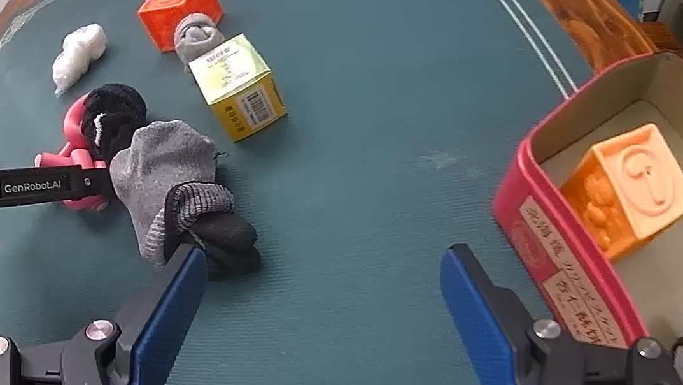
**A cursor meant for the light orange cube at (629, 188) was placed on the grey sock at (162, 179) by mistake. Which direction, as seen in this photo, corrects it: left or right? Return JSON.**
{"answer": "right"}

**If a detector's box slid from the light orange cube at (629, 188) onto the grey sock at (162, 179) by mistake, did it slide right or left? Return JSON.**
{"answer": "left"}

